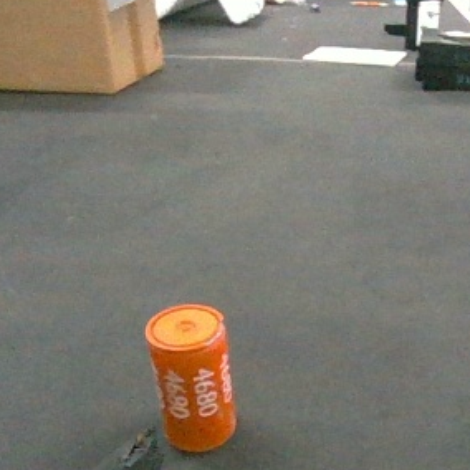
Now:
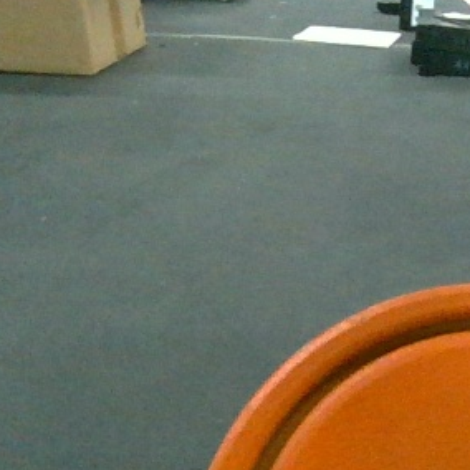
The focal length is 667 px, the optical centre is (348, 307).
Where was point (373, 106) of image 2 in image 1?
[377, 118]
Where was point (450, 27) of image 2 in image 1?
[452, 44]
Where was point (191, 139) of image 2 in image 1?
[206, 149]
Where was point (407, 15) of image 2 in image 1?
[413, 35]
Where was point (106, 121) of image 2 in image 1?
[127, 134]
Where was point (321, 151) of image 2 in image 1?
[328, 158]
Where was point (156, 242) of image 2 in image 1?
[174, 237]
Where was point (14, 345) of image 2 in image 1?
[46, 323]
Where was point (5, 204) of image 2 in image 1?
[36, 206]
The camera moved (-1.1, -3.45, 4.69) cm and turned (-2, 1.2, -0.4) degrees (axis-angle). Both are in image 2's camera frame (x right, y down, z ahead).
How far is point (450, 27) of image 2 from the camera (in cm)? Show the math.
In image 1: (452, 44)
Lens distortion: small
Without the rotation = (452, 44) rotated by (2, -1.2, 0.4) degrees = (441, 18)
Parallax in x = 441 - 450 = -9 px, too small to triangulate
Depth by eye ≈ 114.9 cm
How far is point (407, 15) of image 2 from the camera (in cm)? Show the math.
In image 1: (413, 35)
Lens distortion: small
Without the rotation = (413, 35) rotated by (2, -1.2, 0.4) degrees = (402, 8)
Parallax in y = 8 - 15 = -7 px, too small to triangulate
Depth by eye ≈ 153.4 cm
